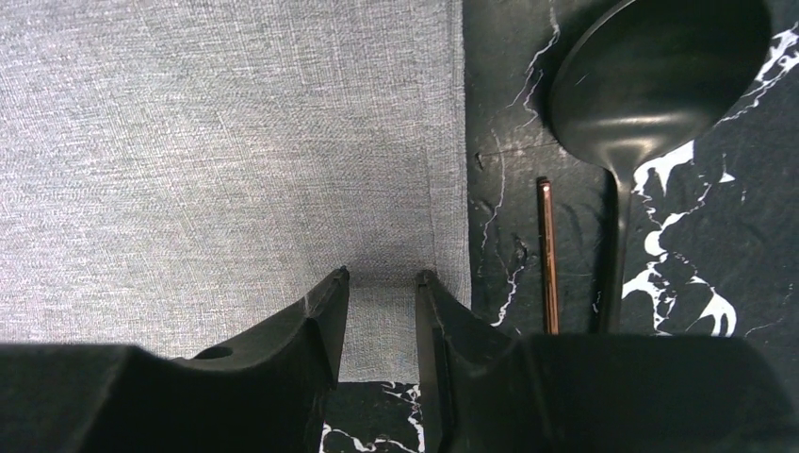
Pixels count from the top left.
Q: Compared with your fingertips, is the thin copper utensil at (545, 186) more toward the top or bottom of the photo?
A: The thin copper utensil at (545, 186) is nearer the top of the photo than the fingertips.
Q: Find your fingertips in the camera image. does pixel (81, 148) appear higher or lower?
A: In the camera image, pixel (81, 148) appears higher than the fingertips.
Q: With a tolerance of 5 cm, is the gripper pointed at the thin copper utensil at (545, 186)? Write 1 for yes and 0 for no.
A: 0
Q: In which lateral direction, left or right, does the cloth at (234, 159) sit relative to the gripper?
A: Left, judging by the image.
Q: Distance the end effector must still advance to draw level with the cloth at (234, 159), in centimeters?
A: Roughly 2.3 cm ahead of the tips.
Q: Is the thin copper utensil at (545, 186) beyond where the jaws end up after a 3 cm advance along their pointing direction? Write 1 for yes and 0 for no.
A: 0
